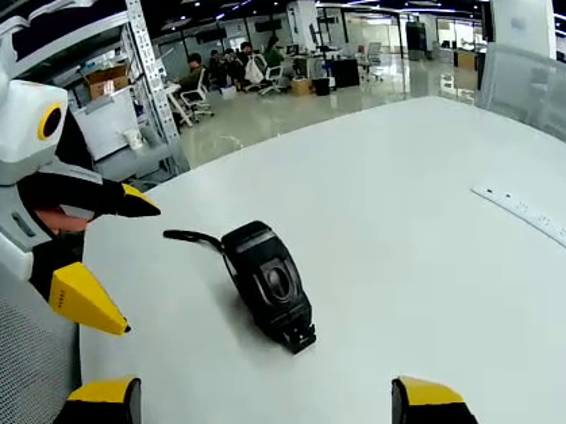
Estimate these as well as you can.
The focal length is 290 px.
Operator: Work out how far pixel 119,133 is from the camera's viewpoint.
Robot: 1.078 metres
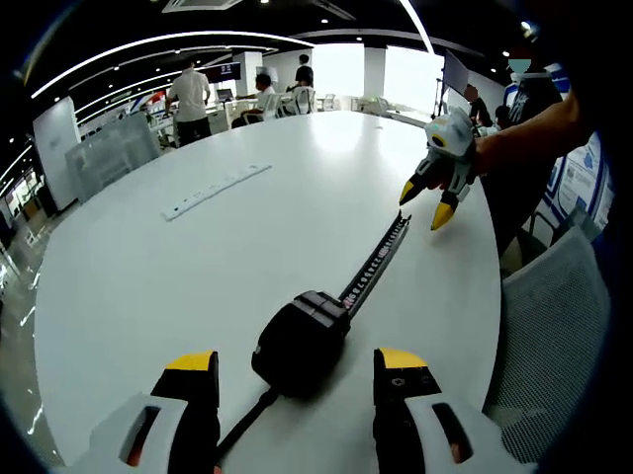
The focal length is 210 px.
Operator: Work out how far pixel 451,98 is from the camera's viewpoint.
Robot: 2.668 metres
